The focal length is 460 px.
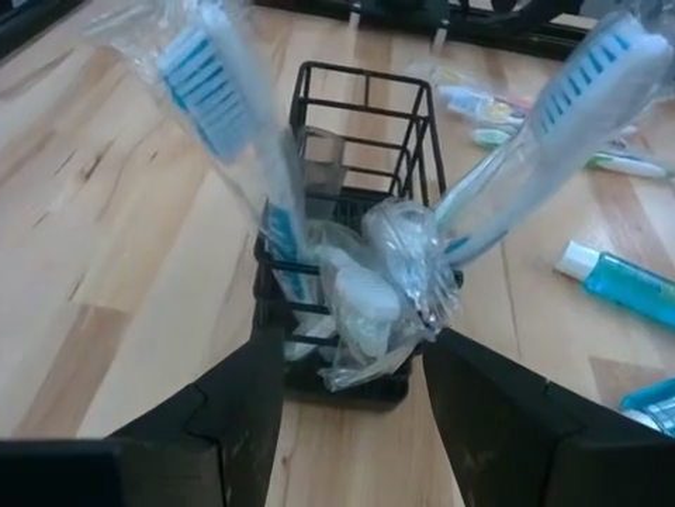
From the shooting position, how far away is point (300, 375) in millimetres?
215

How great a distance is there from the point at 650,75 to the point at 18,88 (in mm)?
454

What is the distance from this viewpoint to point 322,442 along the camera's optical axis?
8.56 inches

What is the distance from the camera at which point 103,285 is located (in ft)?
0.85

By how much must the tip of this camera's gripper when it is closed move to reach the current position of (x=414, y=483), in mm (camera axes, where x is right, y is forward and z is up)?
(30, 102, -87)

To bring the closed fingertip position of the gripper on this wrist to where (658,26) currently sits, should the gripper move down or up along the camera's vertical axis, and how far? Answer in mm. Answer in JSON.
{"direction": "up", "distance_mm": 61}

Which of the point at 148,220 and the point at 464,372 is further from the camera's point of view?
the point at 148,220

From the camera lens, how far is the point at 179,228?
0.30 meters

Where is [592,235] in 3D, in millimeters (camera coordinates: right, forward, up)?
(195, 355, 13)

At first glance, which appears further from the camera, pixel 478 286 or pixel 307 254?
pixel 478 286

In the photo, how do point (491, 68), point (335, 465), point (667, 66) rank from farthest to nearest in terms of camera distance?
1. point (491, 68)
2. point (335, 465)
3. point (667, 66)

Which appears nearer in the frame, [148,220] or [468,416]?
[468,416]

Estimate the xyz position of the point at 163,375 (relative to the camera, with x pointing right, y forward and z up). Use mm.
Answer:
(-89, 228, -62)

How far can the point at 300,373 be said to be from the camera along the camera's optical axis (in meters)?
0.21

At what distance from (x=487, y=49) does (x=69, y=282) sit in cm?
53.5

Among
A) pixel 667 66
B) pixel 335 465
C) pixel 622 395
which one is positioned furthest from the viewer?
pixel 622 395

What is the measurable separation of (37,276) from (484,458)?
0.27 meters

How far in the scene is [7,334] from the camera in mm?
228

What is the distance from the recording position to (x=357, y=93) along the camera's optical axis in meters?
0.45

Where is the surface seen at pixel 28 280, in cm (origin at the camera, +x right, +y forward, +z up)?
(-17.7, 25.1, -1.6)

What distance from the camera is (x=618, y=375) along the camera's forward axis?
0.887 feet

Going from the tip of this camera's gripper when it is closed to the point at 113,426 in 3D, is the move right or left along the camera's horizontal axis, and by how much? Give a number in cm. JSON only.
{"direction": "left", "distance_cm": 11.0}

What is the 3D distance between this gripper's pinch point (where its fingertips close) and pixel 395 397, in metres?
0.12

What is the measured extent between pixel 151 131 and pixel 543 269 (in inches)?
12.46

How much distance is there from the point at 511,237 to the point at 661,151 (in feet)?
0.80

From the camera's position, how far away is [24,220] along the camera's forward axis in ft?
0.92

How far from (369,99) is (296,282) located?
1.077 feet
